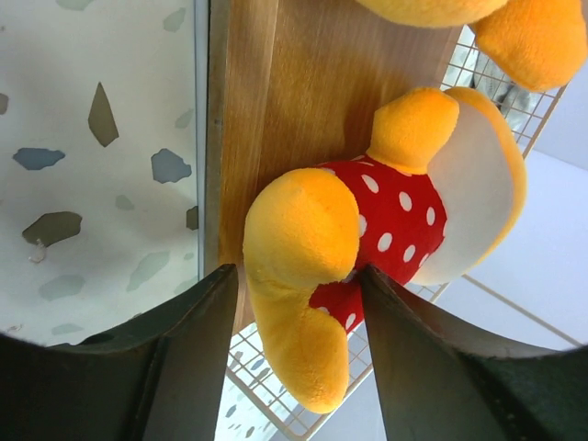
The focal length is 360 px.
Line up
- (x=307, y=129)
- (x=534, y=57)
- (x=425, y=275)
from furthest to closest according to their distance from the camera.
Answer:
(x=425, y=275)
(x=307, y=129)
(x=534, y=57)

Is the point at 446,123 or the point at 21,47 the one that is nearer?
the point at 21,47

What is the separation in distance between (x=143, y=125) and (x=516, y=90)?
0.340 m

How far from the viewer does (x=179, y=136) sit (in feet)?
0.423

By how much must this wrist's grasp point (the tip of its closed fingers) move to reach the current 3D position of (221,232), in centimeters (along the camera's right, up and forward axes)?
(-3.2, 1.5, 0.4)

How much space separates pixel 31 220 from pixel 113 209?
24 mm

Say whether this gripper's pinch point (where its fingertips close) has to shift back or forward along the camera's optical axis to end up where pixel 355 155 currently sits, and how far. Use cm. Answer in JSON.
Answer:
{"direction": "forward", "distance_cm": 5.8}

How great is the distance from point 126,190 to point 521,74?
13.6cm

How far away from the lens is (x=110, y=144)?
0.112m

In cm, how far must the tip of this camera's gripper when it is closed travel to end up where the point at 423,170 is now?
7.1

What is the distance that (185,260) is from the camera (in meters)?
0.165

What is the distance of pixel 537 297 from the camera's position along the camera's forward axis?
20.57 inches

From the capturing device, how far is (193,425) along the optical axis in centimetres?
8.9

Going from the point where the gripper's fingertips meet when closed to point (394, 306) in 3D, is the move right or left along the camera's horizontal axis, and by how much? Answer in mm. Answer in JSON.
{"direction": "right", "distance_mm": 26}

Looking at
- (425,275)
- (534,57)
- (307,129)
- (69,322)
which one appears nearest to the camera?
(534,57)

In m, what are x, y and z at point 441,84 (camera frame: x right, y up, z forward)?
(0.098, 0.099, 0.251)

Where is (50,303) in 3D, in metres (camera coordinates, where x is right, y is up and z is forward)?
(-0.087, -0.027, 0.125)

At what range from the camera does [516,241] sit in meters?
0.566

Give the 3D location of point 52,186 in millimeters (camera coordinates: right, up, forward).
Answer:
(-73, 12, 105)

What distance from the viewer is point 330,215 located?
0.343ft

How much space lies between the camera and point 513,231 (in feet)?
1.883

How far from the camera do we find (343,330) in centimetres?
13.9

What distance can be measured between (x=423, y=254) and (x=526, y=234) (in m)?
0.505

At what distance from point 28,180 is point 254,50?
0.078m

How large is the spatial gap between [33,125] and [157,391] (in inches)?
3.02

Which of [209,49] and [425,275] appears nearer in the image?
[209,49]

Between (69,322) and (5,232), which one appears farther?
(69,322)
